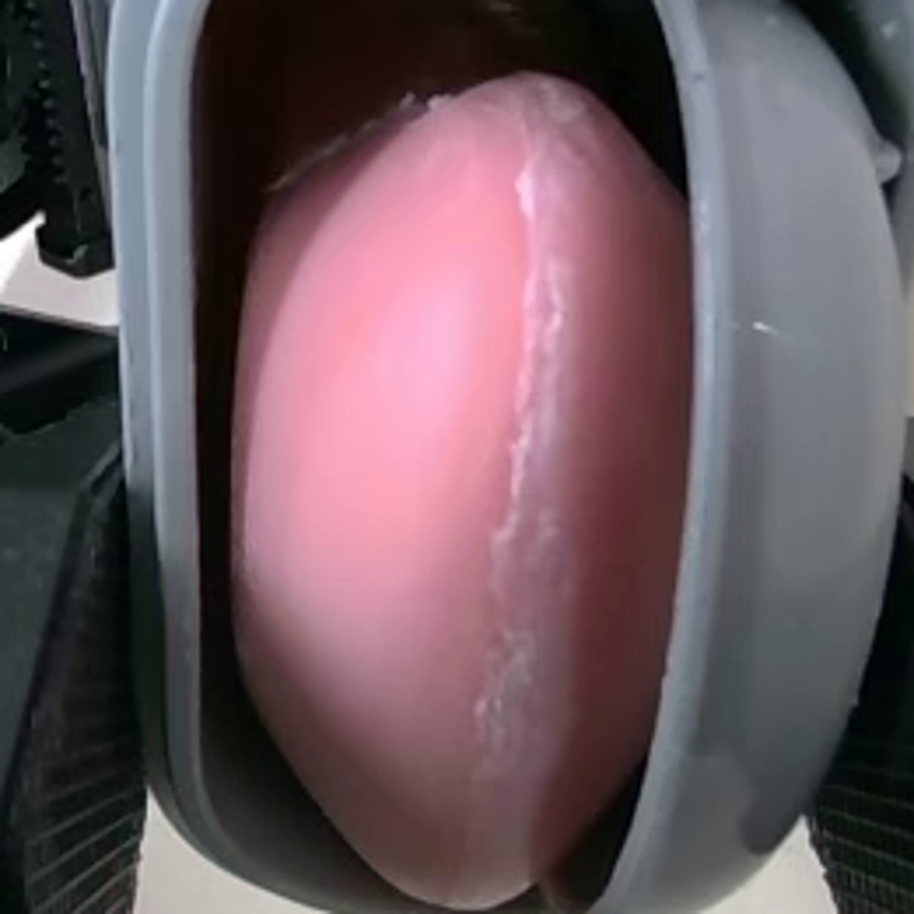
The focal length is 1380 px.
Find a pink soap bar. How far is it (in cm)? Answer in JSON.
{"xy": [453, 478], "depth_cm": 6.0}
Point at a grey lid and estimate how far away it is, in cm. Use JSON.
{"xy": [789, 442], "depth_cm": 5.9}
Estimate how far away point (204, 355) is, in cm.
7.3
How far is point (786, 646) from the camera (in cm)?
6.1
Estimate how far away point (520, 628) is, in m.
0.061
